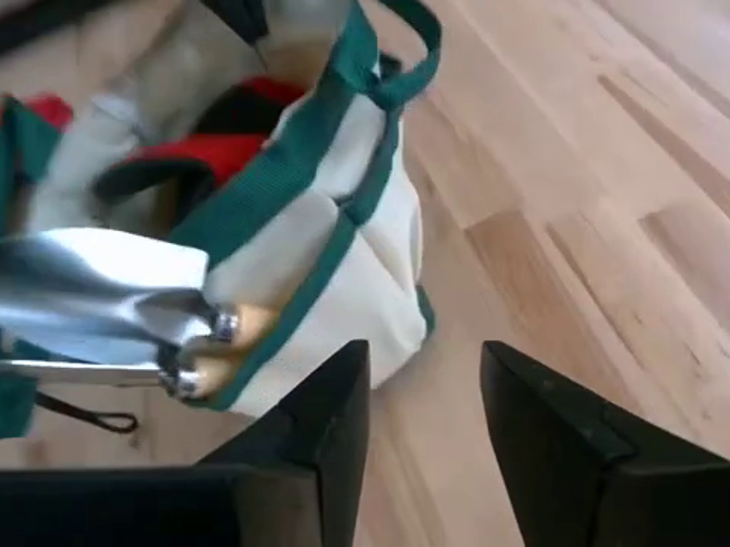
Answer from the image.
The camera sees the surface at (x=543, y=69) at a depth of 35.3 centimeters.
The vector from the surface at (x=22, y=46) to the surface at (x=677, y=177) has a length of 67.6 centimeters.
In camera coordinates, the surface at (x=472, y=283) has a depth of 29.4 centimeters.
The straight-line distance between the surface at (x=472, y=283) and the surface at (x=513, y=240) is 3.7 centimeters.
In this image, the depth of the surface at (x=677, y=177) is roughly 29.0 centimeters.
